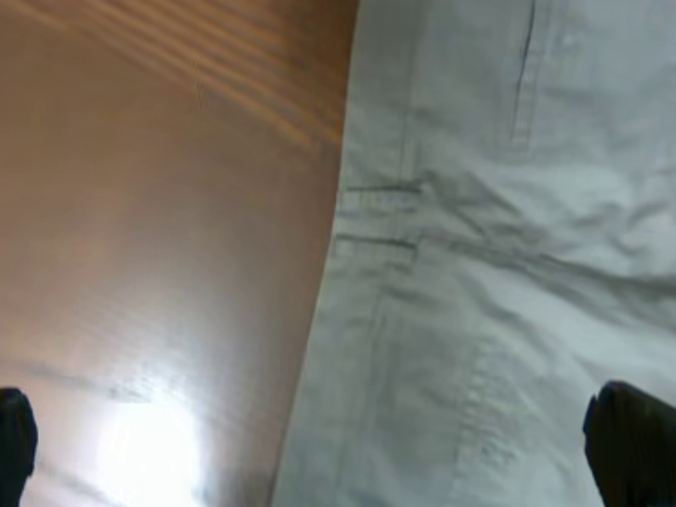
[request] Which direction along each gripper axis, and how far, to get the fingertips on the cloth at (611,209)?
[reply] Right 0.196 metres; down 0.098 metres; forward 0.274 metres
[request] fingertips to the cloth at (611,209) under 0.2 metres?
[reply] Nope
